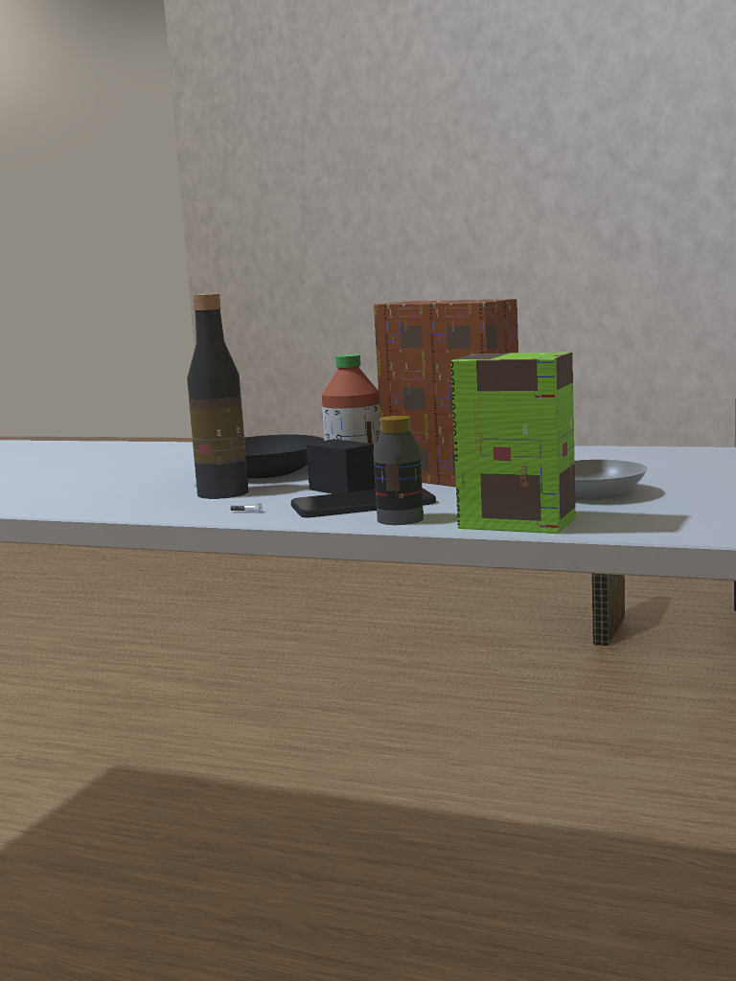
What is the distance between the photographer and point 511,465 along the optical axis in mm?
1063

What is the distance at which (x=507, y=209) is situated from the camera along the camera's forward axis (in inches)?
177.58

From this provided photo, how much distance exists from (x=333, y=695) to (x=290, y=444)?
1.192m

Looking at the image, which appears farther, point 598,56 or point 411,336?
point 598,56

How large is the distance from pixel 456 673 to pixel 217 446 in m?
1.505

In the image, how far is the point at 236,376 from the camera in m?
1.297

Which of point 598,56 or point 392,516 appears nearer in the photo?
point 392,516

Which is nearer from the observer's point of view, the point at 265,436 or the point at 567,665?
the point at 265,436

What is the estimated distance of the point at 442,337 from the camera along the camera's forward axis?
1.268 metres

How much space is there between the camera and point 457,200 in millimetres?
4700

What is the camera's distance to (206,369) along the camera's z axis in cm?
128.1

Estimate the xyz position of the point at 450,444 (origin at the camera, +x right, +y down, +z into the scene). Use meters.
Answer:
(0.094, -0.053, 1.288)

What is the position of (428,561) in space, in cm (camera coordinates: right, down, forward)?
(5.8, 6.8, 108.7)

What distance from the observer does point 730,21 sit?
3682 mm

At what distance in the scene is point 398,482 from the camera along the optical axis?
1119 millimetres

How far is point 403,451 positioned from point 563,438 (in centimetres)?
15.7

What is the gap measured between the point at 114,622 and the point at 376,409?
203.4 cm
